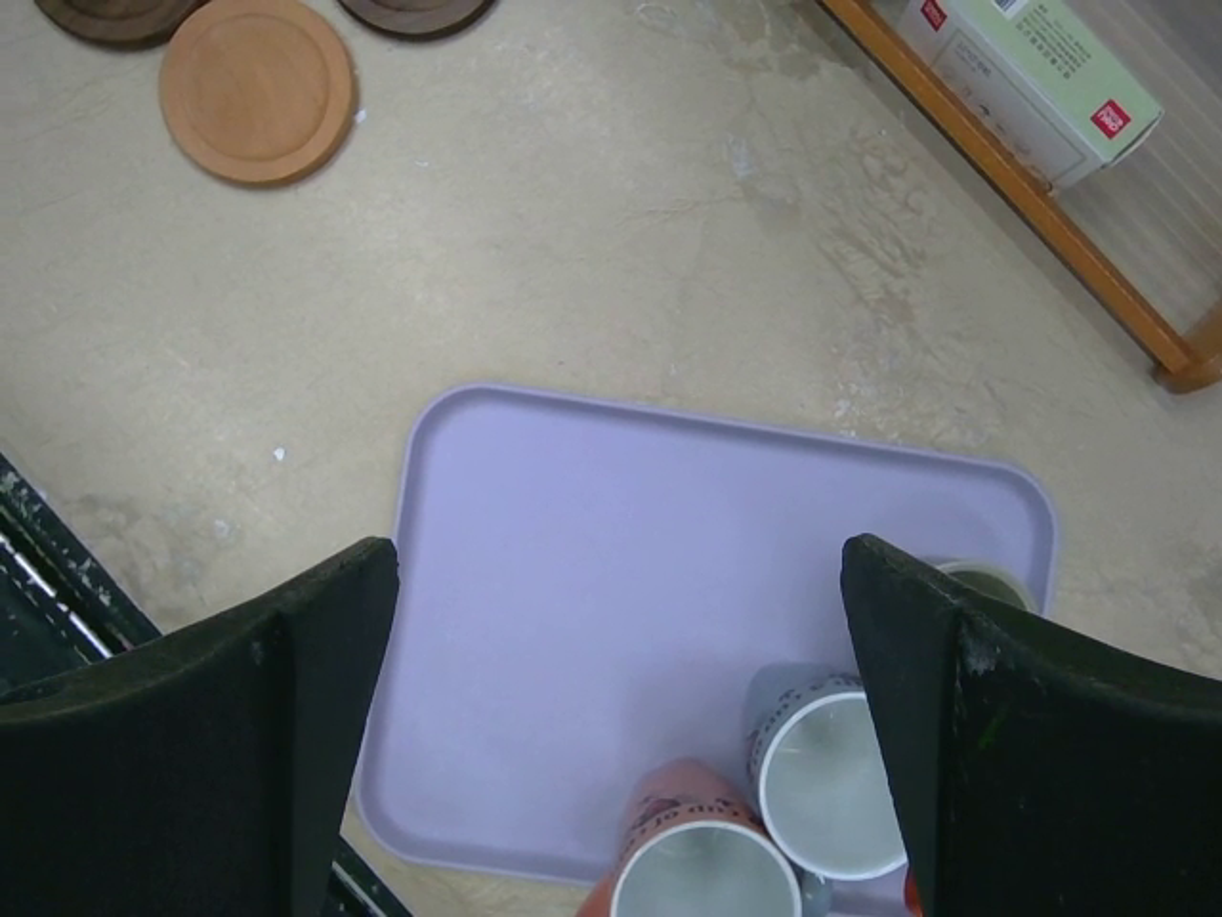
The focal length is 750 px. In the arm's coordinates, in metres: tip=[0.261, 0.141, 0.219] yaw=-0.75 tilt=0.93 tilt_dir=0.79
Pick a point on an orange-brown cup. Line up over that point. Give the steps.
Orange-brown cup: pixel (697, 854)
Going straight down, the gripper lands at: (605, 519)
Error right in the picture ≈ 0.036 m
Error up in the picture ≈ -0.136 m
Picture right, in the arm's axes = (cos(yaw), sin(yaw)) = (cos(-0.75), sin(-0.75)) = (0.732, -0.682)
Picture up, in the arm's axes = (-sin(yaw), cos(yaw)) = (0.682, 0.732)
Move = error right × picture right + error up × picture up = 0.036 × (0.732, -0.682) + (-0.136) × (0.682, 0.732) = (-0.066, -0.124) m
Target = tip + move = (0.261, 0.141) + (-0.066, -0.124) = (0.195, 0.017) m
Distance to move = √((-0.066)² + (-0.124)²) = 0.140 m
Lined up before the move (within 0.02 m)? 0.140 ≥ 0.02, so no
